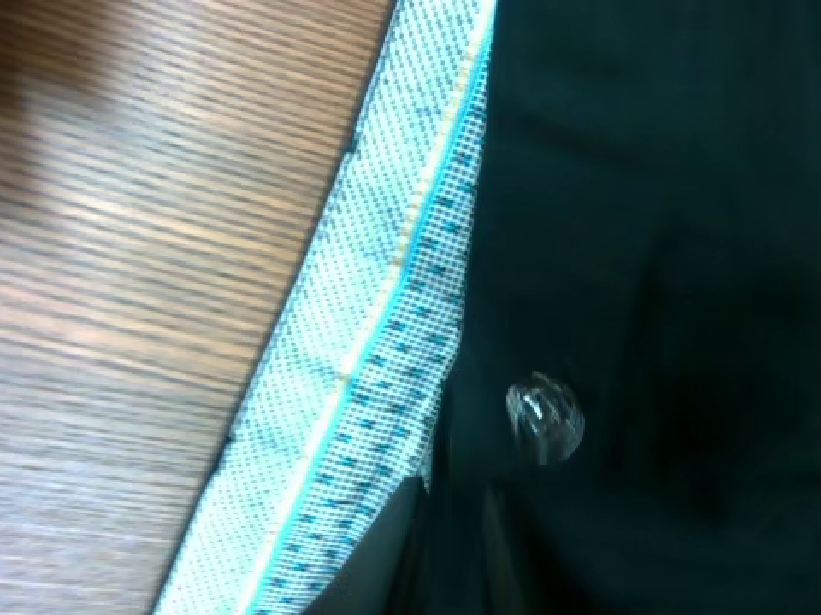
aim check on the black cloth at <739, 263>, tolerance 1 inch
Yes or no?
no
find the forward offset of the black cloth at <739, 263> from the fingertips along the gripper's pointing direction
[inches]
2.2
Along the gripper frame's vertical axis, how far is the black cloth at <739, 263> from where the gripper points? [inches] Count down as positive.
-0.9
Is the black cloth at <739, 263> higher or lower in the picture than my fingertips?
higher
